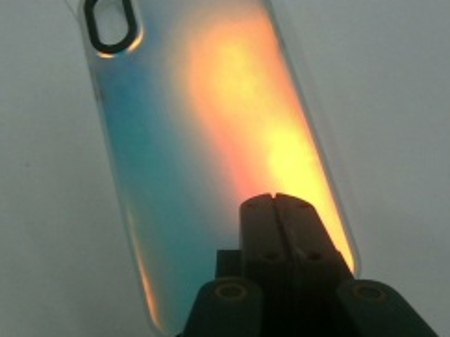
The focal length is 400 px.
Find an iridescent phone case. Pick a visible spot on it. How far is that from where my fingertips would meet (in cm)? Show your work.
Where the fingertips would meet: at (268, 232), depth ≈ 11.2 cm
Iridescent phone case: at (212, 143), depth ≈ 15.3 cm
Ahead = object depth - fingertip depth = 15.3 - 11.2 = 4.1 cm
Right of the fingertips ≈ -1.8 cm
Down from the fingertips ≈ -3.1 cm
Straight-line distance = sqrt(ahead^2 + right^2 + down^2) = sqrt(4.1^2 + (-1.8)^2 + (-3.1)^2) = 5.4 cm
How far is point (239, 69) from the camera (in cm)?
15.7
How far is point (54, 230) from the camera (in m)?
0.15
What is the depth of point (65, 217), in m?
0.15
